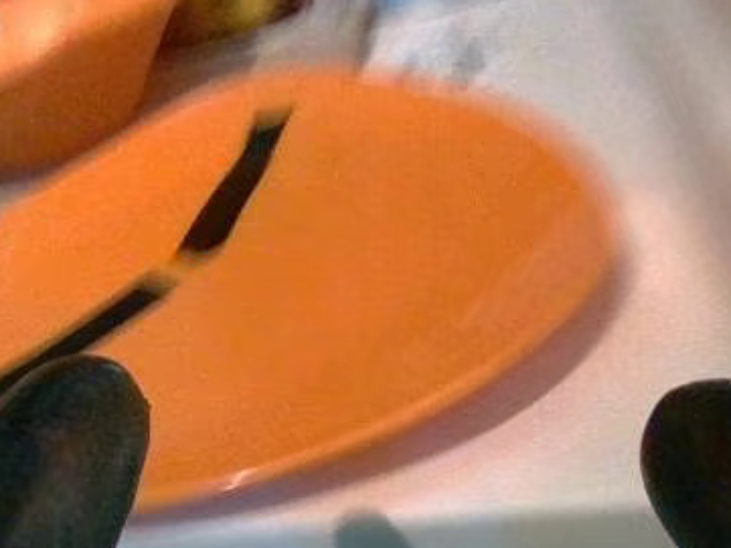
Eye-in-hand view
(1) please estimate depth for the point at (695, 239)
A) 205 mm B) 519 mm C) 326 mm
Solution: A
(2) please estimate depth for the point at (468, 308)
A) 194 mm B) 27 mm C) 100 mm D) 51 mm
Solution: A
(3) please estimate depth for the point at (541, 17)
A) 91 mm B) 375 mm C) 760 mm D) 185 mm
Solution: B
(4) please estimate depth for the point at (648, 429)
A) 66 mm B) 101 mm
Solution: B
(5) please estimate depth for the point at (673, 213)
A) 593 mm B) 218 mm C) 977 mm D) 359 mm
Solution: B
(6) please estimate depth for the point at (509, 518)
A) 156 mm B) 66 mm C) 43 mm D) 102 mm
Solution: A
